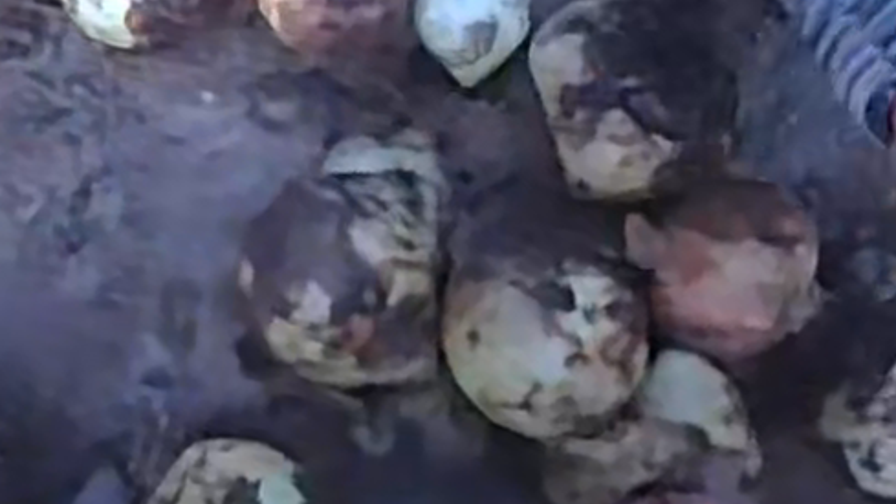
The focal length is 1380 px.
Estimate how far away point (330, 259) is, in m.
0.412
